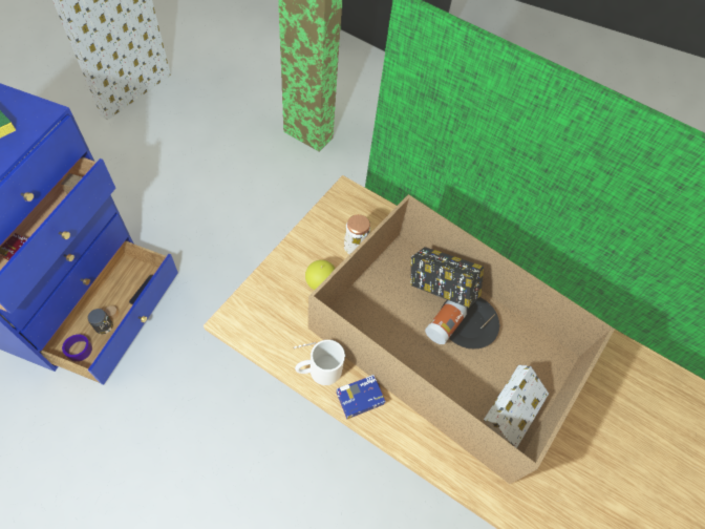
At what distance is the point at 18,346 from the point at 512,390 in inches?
67.86

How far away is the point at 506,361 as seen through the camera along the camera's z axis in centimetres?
135.8

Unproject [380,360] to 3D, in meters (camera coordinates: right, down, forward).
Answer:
(0.064, 0.216, 1.204)

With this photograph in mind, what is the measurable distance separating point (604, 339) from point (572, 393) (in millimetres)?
156

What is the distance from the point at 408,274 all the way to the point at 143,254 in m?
1.338

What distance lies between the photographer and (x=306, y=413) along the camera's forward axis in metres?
2.093

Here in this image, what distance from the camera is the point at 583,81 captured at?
120.0 centimetres

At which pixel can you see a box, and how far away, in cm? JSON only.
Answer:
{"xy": [447, 276], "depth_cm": 132.6}

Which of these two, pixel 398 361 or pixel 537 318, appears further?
pixel 537 318

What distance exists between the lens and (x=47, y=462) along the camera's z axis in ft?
6.348

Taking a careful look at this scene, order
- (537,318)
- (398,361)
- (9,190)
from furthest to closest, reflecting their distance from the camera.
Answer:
(9,190)
(537,318)
(398,361)

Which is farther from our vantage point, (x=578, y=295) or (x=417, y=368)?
(x=578, y=295)

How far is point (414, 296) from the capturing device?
4.715 ft

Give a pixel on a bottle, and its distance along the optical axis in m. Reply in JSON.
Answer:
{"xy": [446, 322], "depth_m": 1.321}

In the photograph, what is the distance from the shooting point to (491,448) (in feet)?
3.726

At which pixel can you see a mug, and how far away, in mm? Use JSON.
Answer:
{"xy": [326, 360], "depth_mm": 1322}

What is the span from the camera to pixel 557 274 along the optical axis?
1.690 meters

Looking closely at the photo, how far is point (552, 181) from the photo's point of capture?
56.85 inches

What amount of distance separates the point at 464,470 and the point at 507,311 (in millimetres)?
441

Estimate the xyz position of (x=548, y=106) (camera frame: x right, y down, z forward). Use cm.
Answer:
(47.8, -38.5, 129.4)
